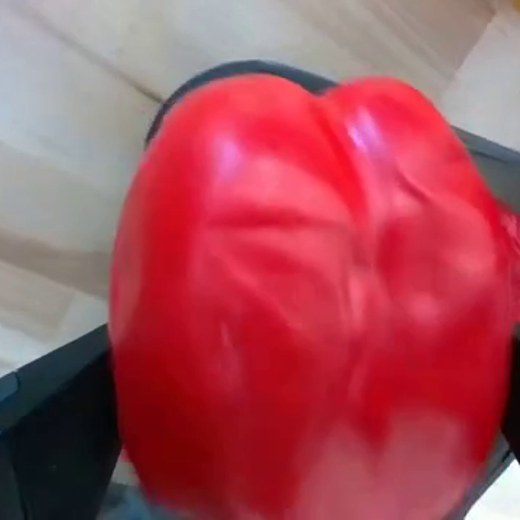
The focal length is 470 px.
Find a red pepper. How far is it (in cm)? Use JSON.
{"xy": [312, 317], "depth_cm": 7.4}
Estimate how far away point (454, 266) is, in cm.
8.1
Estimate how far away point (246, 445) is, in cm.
7.4
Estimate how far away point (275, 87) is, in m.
0.081
